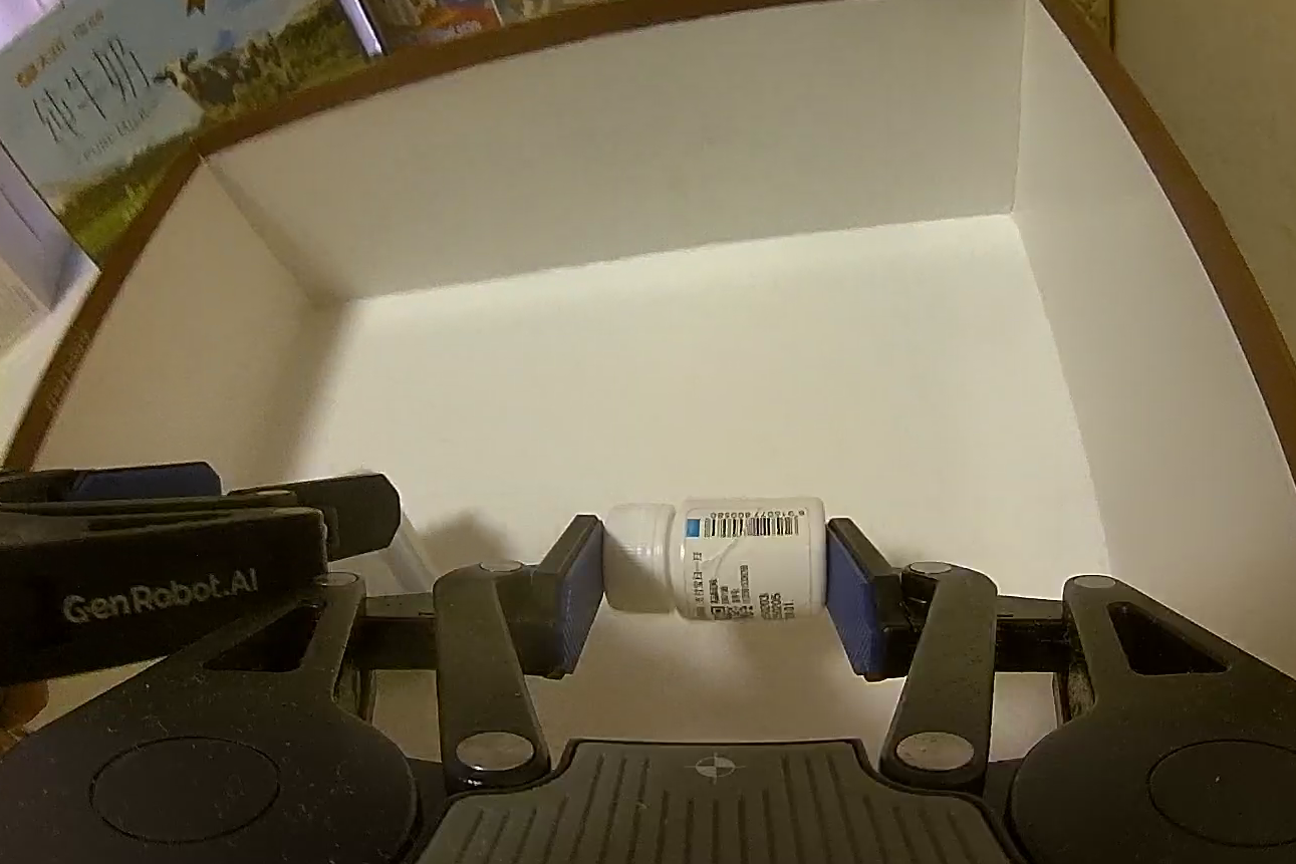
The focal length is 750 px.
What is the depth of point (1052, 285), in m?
0.252
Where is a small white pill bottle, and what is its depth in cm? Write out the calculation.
Location: (713, 560)
Edges: (714, 499), (715, 620)
Span in pixels = sqrt((715 - 714)**2 + (620 - 499)**2) = 121 px
Physical span ~ 2.3 cm
Depth = focal length * physical span / span in pixels = 750 * 2.3 / 121 = 14.3 cm
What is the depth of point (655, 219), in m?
0.304
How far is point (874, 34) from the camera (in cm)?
23.3
